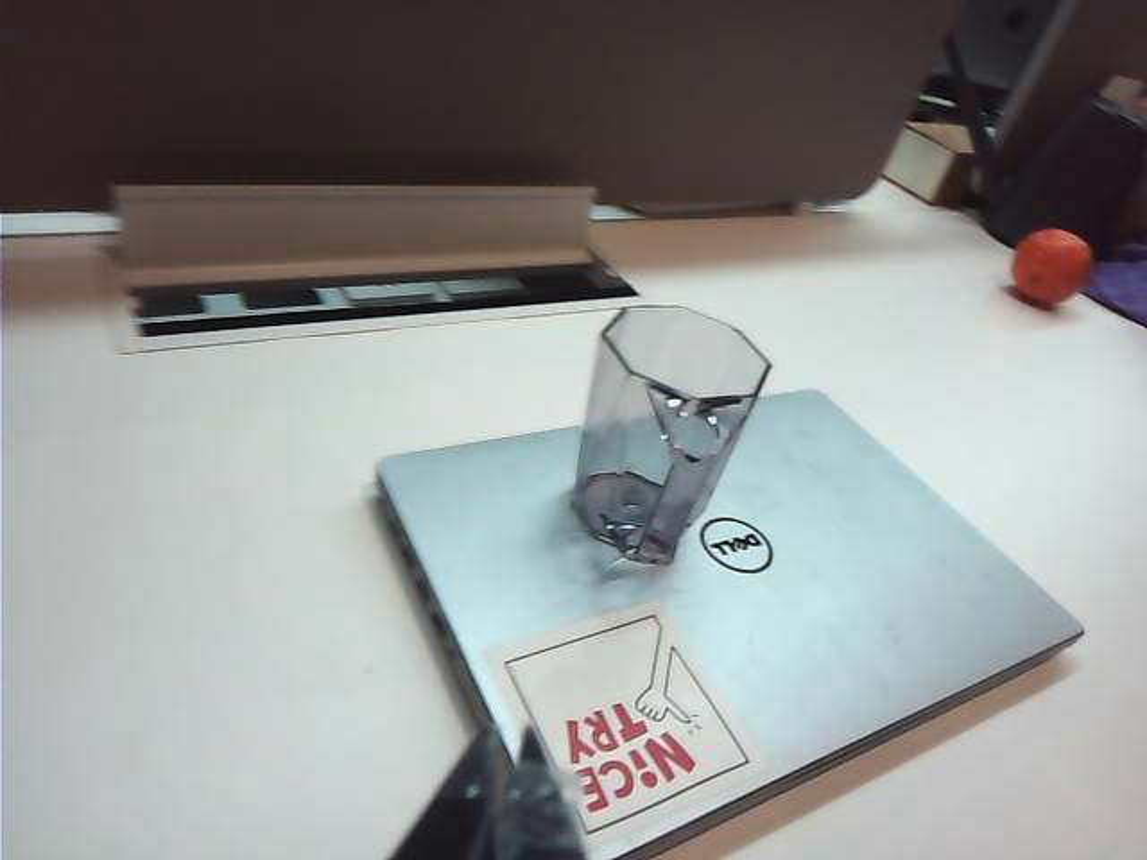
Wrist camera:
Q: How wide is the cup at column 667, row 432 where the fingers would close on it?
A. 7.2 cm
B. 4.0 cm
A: A
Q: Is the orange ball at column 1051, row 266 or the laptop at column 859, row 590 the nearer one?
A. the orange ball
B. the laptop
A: B
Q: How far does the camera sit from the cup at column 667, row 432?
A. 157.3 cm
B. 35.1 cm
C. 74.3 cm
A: B
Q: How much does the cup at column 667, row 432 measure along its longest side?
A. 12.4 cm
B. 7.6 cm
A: A
